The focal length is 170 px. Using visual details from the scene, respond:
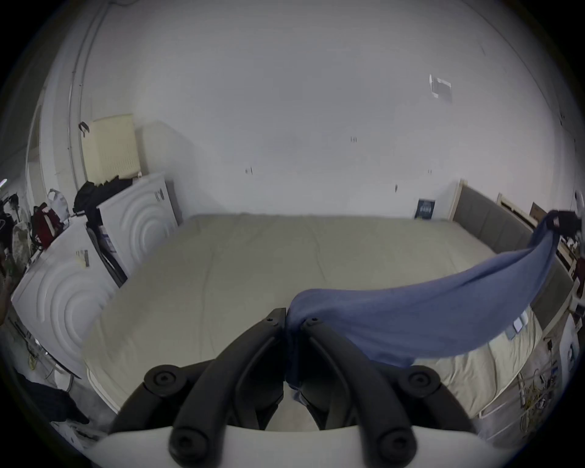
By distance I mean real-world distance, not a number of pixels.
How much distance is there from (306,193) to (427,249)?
81.3 centimetres

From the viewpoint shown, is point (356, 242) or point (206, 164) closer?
point (356, 242)

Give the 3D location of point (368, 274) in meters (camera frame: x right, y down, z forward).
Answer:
(0.308, 0.164, 0.650)

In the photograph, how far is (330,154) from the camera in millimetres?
949

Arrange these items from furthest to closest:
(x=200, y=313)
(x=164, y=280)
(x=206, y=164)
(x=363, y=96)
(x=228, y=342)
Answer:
(x=206, y=164) → (x=363, y=96) → (x=164, y=280) → (x=200, y=313) → (x=228, y=342)

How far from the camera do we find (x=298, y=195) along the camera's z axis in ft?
3.57

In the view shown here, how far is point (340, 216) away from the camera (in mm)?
1158

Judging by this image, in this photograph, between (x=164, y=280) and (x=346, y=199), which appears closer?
(x=164, y=280)

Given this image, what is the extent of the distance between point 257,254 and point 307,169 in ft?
1.95

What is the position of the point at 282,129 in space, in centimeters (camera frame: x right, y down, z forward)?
(-6.1, -61.6, 89.7)

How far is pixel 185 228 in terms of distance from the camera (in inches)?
39.18

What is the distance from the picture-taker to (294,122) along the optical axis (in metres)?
0.87

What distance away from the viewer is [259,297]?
0.56 metres

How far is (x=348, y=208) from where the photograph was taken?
1.10 meters

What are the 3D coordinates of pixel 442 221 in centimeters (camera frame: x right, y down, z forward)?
(124.2, -10.5, 107.9)

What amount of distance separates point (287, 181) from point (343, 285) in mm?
716

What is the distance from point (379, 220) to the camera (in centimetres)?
110.5

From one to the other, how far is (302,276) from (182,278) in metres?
0.50

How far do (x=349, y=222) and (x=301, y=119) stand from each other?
69.9 cm

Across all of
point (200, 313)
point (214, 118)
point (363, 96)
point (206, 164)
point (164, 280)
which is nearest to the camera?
point (200, 313)

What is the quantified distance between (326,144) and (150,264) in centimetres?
116.1

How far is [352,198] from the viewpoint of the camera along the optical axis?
1066 mm

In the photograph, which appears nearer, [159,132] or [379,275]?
[379,275]
